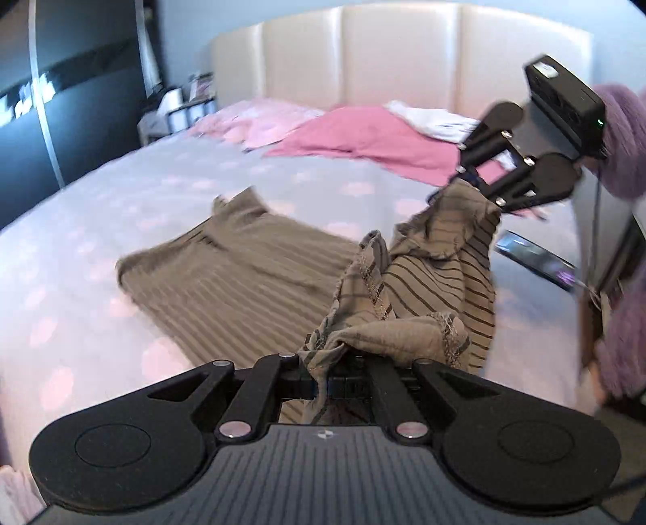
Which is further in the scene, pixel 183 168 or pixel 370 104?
pixel 370 104

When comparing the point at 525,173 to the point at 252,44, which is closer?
the point at 525,173

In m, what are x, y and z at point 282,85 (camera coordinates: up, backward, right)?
(0.842, -1.190, -0.197)

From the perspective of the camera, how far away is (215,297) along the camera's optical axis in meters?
0.338

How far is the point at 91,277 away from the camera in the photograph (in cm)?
42.4

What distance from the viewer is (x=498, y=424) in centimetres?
5.3

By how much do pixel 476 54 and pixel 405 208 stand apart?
2.193 ft

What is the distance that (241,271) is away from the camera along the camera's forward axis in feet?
1.210

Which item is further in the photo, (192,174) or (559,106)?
(192,174)

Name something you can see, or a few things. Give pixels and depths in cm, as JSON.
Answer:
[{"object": "striped garment", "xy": [250, 279], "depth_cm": 35.9}, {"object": "bed", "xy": [121, 194], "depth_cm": 73.4}]

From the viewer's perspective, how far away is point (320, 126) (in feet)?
2.745

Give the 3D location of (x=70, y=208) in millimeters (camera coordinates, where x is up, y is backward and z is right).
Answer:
(202, -731, -864)

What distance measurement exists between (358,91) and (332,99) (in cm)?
12.8

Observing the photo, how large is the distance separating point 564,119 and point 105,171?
4.733 feet

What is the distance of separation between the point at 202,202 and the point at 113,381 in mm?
446

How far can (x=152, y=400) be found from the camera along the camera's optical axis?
63 millimetres

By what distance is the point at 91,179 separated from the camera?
3.098 feet

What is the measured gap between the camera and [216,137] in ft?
3.650
